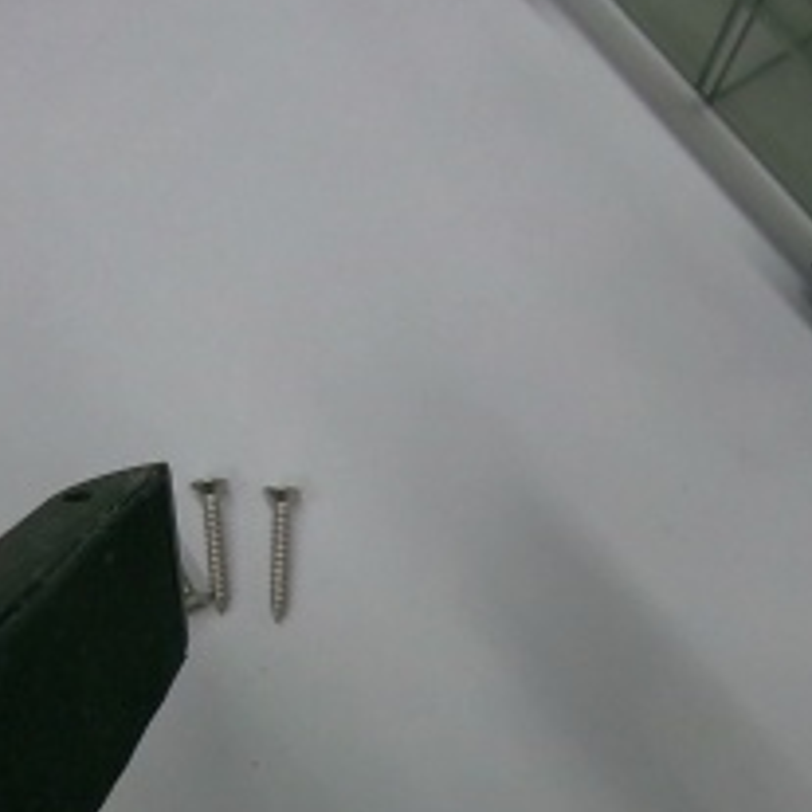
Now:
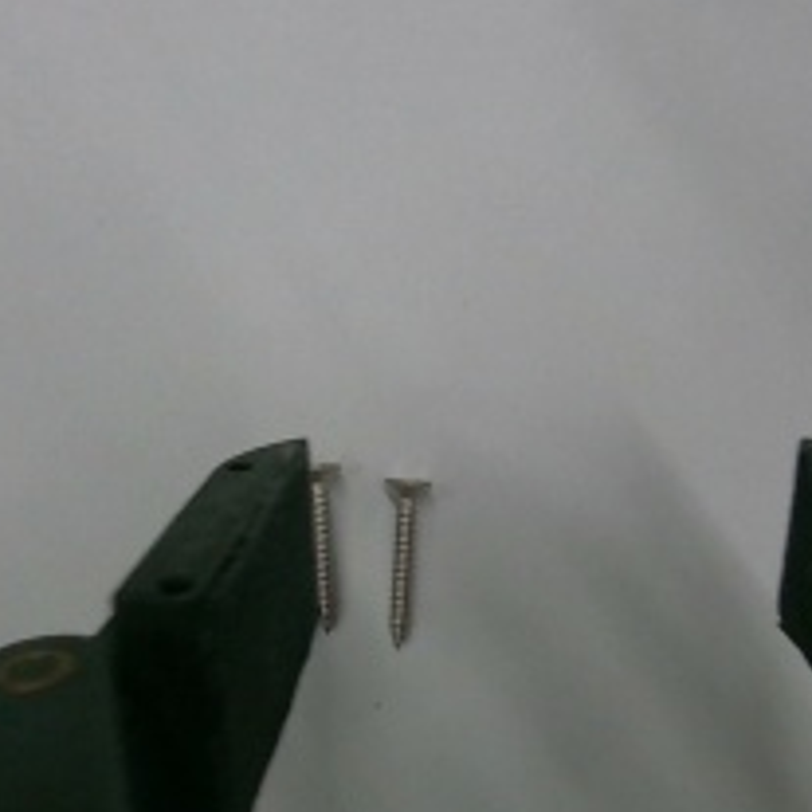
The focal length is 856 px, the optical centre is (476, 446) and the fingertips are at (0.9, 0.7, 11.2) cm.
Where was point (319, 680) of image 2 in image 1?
[209, 653]
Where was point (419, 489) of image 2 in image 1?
[291, 494]
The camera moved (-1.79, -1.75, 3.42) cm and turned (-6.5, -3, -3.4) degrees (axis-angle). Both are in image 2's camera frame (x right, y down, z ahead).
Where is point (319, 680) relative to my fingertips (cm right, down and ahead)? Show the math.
Match in image 1: (209, 653)
Lens distortion: small
With the camera's turn undone = (209, 653) rotated by (6.5, 3, 3.4) degrees = (254, 536)
Disparity in y = 536 - 680 = -144 px
Pixels from centre = 536 - 446 = 90 px
Depth = (focal length · move down - pixels from centre · move ahead) / disparity = (856 · (-1.75) - 90 · 3.42) / (-144) = (-1498 - 307.8) / (-144) = -1805.8 / (-144) = 12.5 cm
Right of the camera = (x - centre x) · depth / focal length = (319 - 476) · 12.5 / 856 = -2.3 cm
Down from the camera = (y - centre y) · depth / focal length = (680 - 446) · 12.5 / 856 = 3.4 cm
From the fingertips = (right, down, depth) - fingertips = (-2.3, 3.4, 12.5) - (0.9, 0.7, 11.2) = (-3.2, 2.7, 1.3) cm
Between the fingers? no
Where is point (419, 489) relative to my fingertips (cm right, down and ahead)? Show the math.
Match in image 1: (291, 494)
Lens distortion: small
With the camera's turn undone = (291, 494) rotated by (6.5, 3, 3.4) degrees = (338, 387)
Disparity in y = 387 - 489 = -102 px
Pixels from centre = 387 - 446 = -59 px
Depth = (focal length · move down - pixels from centre · move ahead) / disparity = (856 · (-1.75) - (-59) · 3.42) / (-102) = (-1498 - (-201.78)) / (-102) = -1296.22 / (-102) = 12.7 cm
Right of the camera = (x - centre x) · depth / focal length = (419 - 476) · 12.7 / 856 = -0.8 cm
Down from the camera = (y - centre y) · depth / focal length = (489 - 446) · 12.7 / 856 = 0.6 cm
From the fingertips = (right, down, depth) - fingertips = (-0.8, 0.6, 12.7) - (0.9, 0.7, 11.2) = (-1.7, -0.1, 1.5) cm
Between the fingers? maybe
